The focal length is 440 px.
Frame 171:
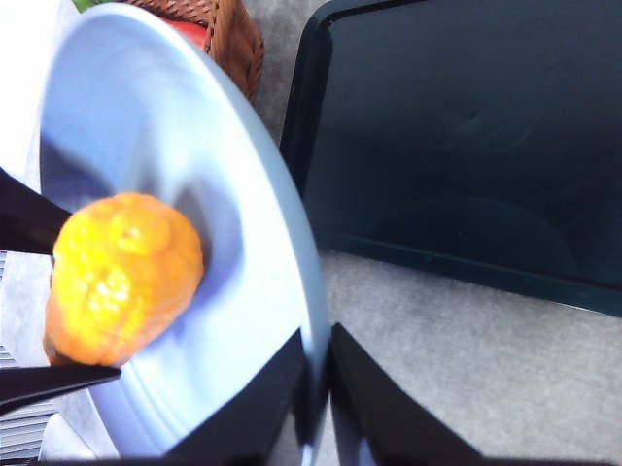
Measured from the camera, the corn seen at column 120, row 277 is 0.137 meters away.
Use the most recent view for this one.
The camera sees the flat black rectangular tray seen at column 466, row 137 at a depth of 0.233 meters.
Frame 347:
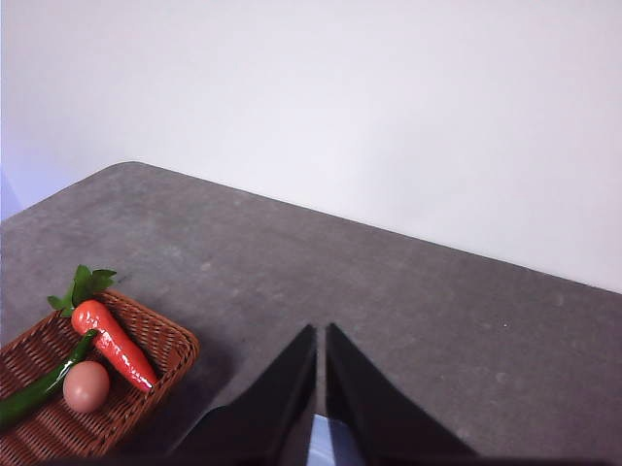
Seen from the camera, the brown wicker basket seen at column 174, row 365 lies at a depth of 0.453 meters.
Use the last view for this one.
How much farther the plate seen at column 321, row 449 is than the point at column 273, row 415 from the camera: 0.335 meters.
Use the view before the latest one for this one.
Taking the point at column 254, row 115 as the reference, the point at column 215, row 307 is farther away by 0.046 meters.
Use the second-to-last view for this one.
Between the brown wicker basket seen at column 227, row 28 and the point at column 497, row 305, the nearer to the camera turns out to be the point at column 497, row 305.
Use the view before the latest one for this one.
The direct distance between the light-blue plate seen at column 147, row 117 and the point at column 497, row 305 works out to 0.177 meters.
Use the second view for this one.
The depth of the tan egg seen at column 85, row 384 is 0.434 meters.
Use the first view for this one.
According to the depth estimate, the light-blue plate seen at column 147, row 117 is 0.161 meters from the camera.
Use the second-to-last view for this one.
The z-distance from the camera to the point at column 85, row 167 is 0.196 meters.
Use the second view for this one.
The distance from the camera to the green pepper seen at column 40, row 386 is 0.444 meters.
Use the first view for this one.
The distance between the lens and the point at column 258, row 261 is 0.138 meters.
